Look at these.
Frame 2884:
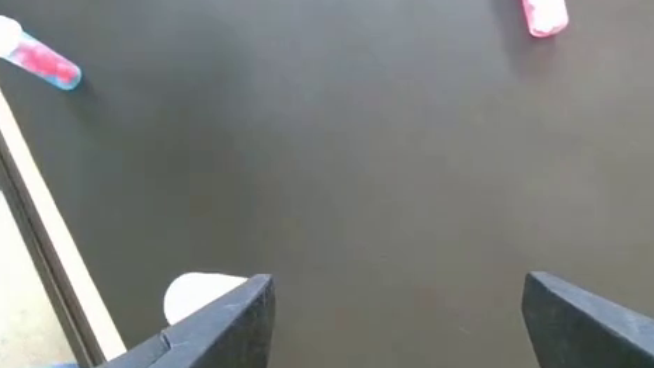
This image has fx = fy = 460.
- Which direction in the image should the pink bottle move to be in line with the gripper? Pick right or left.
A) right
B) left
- B
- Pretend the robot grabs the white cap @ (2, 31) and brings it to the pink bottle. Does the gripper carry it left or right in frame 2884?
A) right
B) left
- A
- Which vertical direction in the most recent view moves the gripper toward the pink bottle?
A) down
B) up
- B
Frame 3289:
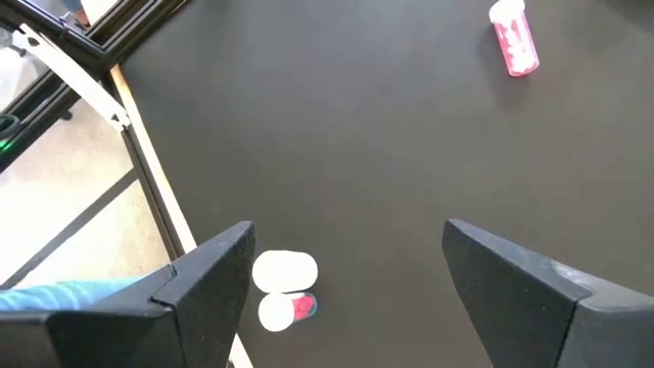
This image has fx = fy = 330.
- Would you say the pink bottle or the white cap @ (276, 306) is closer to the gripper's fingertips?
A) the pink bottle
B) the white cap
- B
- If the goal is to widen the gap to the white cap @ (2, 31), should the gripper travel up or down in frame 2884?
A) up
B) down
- B
